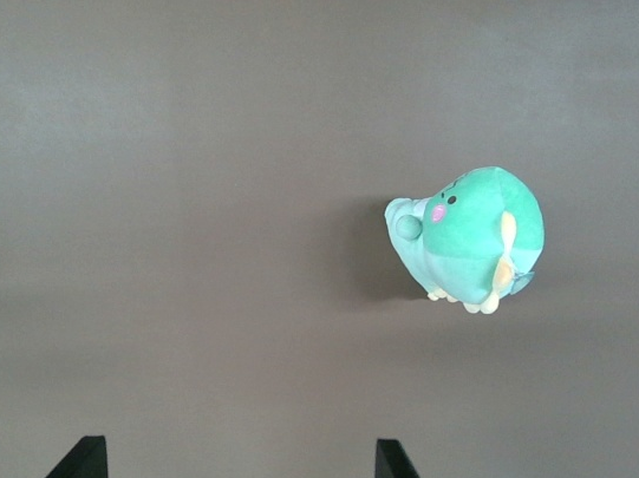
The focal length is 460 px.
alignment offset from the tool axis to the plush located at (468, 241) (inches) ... right 7.1 / up 2.7
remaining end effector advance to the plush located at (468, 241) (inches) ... 9.5
